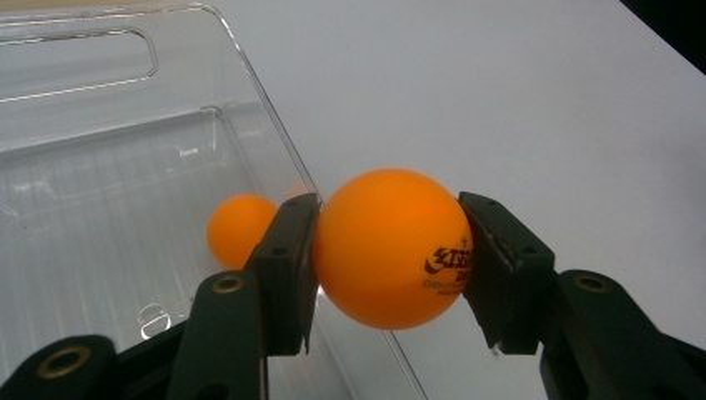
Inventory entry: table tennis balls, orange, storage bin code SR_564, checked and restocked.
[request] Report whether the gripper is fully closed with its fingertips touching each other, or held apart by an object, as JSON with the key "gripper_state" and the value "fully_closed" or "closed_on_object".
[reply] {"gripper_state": "closed_on_object"}
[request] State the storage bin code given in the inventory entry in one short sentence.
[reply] The storage bin code is SR_564.
[request] Between the box seen at (109, 167) and the held orange ball seen at (388, 249), which is nearer the lens?
[reply] the held orange ball
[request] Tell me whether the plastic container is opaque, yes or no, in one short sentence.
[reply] No, the plastic container is see-through.
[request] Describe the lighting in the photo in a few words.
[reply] Fairly even, slightly dim indoor lighting.
